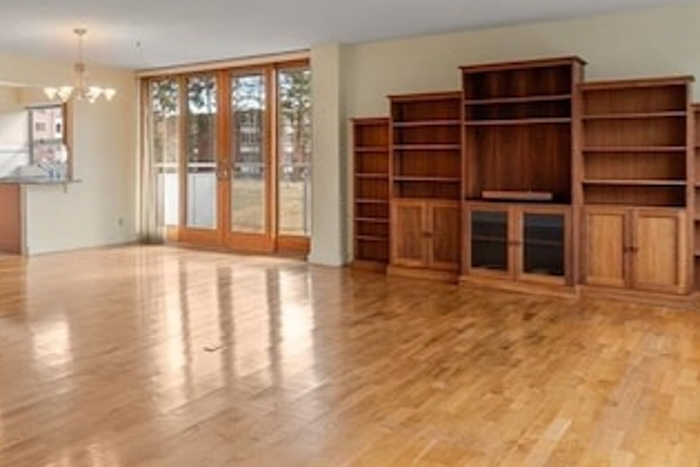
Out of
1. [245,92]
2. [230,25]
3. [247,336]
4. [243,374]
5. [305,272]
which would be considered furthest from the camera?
[245,92]

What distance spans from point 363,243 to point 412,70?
203 centimetres

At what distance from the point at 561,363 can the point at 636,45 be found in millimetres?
3409

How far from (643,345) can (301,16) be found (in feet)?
12.1

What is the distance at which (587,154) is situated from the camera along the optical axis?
21.4 ft

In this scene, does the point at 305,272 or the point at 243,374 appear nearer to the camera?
the point at 243,374

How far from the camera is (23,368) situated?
372cm

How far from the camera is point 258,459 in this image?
2.80 meters

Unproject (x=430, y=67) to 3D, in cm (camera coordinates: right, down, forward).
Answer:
(83, -179, 729)

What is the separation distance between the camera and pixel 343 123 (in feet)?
25.2

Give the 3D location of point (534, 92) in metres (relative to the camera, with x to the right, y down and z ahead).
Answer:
(1.72, -1.37, 6.69)

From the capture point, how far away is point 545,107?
665cm

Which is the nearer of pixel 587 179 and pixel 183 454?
pixel 183 454

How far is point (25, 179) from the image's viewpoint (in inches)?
320

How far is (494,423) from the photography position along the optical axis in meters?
3.34

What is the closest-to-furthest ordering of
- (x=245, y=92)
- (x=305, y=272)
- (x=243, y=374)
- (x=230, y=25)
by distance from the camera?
(x=243, y=374) → (x=230, y=25) → (x=305, y=272) → (x=245, y=92)

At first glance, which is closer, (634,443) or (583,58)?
(634,443)

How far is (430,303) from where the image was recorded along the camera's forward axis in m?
5.88

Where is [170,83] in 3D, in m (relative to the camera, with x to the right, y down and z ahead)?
(-2.56, -2.13, 9.10)

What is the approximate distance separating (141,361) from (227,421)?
1049 mm

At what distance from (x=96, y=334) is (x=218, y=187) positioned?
453 cm

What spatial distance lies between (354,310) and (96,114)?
17.2 ft

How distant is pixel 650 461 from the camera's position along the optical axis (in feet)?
10.0
